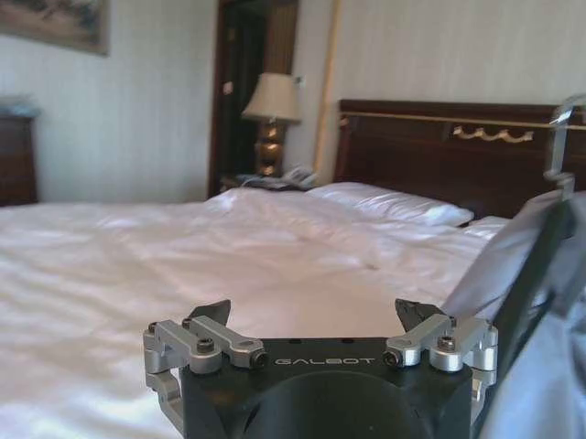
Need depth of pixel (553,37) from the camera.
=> The camera is 1.6 m from pixel (553,37).
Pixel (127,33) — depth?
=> Around 3.0 m.
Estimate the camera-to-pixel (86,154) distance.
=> Its depth is about 3.1 m.
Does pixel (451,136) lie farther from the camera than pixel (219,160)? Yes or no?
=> No.
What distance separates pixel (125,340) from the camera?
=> It's 0.6 m away.
